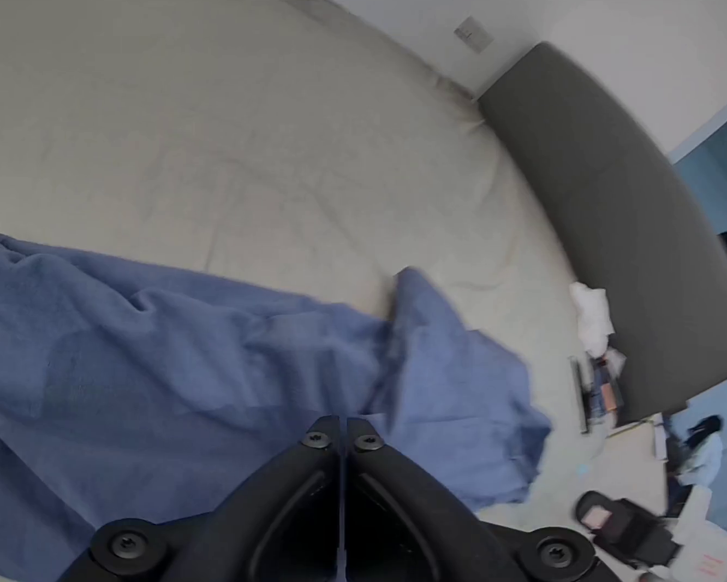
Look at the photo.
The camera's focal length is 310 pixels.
Q: depth of pixel (x=393, y=167)
A: about 37.1 centimetres
Q: Give an estimate of the distance between pixel (x=521, y=105) and pixel (x=167, y=512).
A: about 151.3 centimetres
Q: Identify the one closer to the camera: pixel (x=442, y=472) or pixel (x=423, y=262).
A: pixel (x=442, y=472)
